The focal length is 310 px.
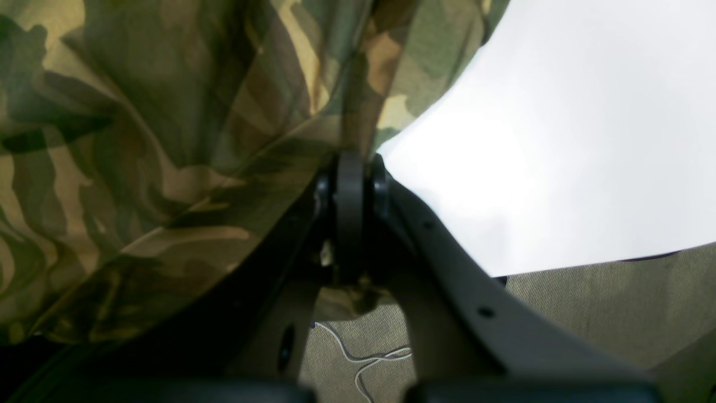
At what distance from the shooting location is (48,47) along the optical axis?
0.336 feet

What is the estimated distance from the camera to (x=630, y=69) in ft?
0.340

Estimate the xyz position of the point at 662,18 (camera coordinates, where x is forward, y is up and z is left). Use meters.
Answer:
(0.099, 0.060, -0.100)

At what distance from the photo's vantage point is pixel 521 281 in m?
0.833

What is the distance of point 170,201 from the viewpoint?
0.395ft

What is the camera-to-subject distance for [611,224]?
120 millimetres

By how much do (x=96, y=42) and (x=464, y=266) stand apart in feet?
0.450

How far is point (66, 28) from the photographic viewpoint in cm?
10.2

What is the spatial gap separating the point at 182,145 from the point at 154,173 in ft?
0.053

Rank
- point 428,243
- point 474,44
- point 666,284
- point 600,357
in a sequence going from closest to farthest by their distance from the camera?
point 600,357 → point 428,243 → point 474,44 → point 666,284

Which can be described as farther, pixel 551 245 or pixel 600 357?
pixel 551 245

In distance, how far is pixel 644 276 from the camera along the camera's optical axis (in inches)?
32.34

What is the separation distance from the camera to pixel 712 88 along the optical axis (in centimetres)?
10.4

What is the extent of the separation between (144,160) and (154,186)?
0.011m

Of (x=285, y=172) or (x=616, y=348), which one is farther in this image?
(x=616, y=348)

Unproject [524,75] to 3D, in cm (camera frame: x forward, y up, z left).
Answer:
(10.6, 4.4, -5.8)

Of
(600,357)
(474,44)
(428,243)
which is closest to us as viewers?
(600,357)

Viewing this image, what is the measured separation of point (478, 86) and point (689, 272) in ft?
3.716

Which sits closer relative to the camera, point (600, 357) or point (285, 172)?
point (600, 357)

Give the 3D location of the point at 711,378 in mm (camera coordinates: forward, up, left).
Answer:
(915, -546, -1088)

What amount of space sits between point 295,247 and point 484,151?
7.9 cm

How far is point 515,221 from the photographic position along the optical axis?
12.1 centimetres

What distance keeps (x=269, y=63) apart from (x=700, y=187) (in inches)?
6.62
